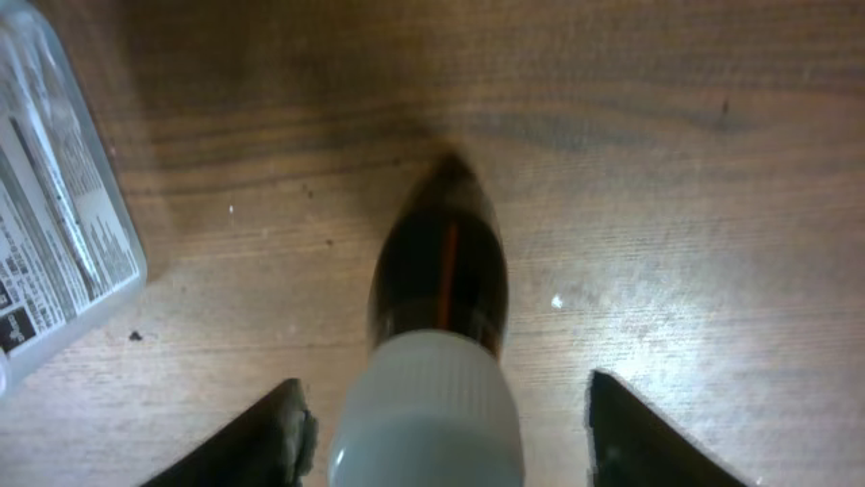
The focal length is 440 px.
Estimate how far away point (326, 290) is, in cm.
17.9
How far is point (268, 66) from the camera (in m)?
0.150
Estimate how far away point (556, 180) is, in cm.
15.7
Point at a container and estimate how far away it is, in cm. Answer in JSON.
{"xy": [73, 264], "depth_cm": 14.0}
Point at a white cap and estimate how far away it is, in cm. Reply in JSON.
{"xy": [427, 432], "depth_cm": 6.0}
